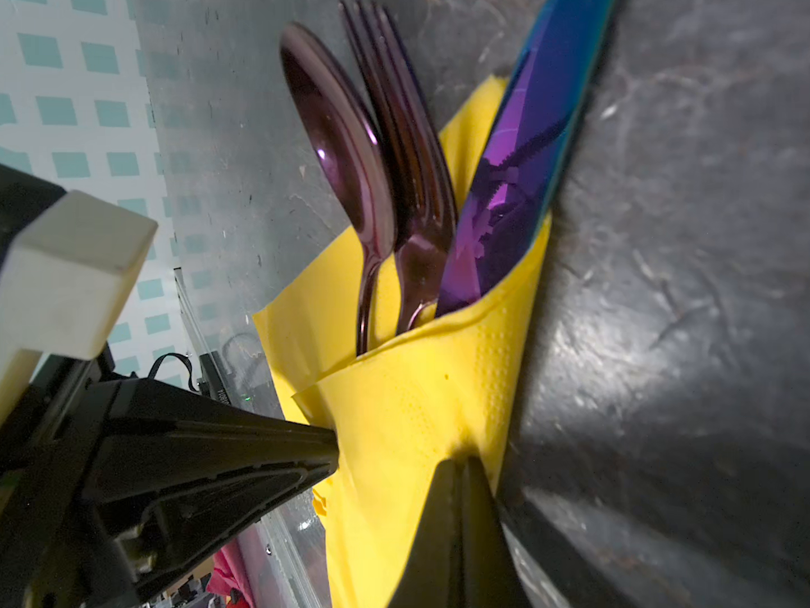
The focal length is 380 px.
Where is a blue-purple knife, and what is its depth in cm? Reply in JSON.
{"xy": [514, 183], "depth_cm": 6.5}
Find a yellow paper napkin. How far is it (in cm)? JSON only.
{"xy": [417, 403], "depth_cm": 9.9}
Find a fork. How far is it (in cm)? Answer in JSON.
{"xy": [424, 202], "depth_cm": 8.2}
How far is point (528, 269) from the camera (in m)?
0.067
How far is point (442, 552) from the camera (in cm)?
6.6
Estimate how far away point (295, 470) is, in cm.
15.6
